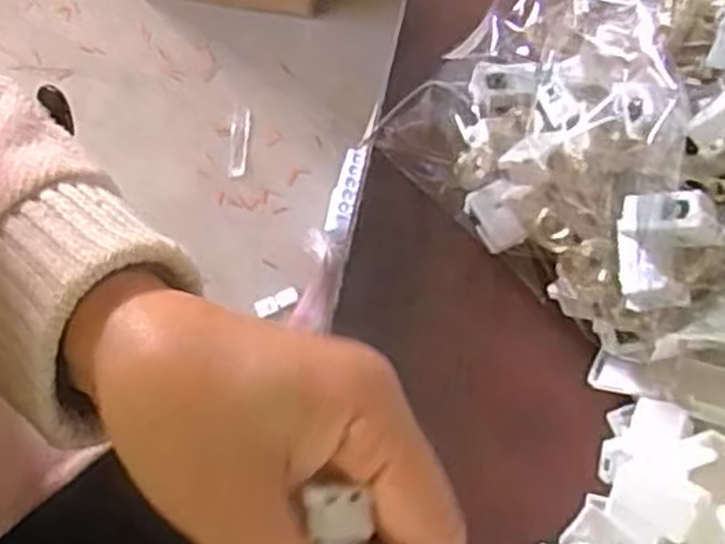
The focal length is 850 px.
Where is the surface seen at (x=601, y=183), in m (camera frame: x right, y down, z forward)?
(0.088, -0.035, 0.336)

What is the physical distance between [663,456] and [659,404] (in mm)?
25

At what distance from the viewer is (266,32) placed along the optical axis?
1.210 metres

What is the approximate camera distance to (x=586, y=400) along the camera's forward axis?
36.9 centimetres

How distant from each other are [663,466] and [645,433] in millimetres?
19

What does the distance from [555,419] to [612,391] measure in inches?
0.99

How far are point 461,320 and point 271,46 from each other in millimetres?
916

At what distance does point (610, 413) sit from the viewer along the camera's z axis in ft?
1.206

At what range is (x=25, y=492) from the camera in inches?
16.66

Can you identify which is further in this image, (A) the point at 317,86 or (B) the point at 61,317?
(A) the point at 317,86

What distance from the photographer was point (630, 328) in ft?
1.117

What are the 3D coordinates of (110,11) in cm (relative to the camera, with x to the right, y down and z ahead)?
(-37.7, -38.9, 119.4)

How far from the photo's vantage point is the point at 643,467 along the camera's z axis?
335 mm

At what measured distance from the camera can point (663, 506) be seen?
32.1cm

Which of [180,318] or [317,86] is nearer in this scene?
[180,318]

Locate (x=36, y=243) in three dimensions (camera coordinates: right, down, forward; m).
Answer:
(-0.103, -0.009, 0.258)

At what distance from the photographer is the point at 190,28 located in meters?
1.204

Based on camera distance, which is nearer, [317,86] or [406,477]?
[406,477]

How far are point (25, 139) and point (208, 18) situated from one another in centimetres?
98.0

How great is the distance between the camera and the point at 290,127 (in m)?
1.176

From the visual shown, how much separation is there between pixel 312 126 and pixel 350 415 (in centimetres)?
97.6
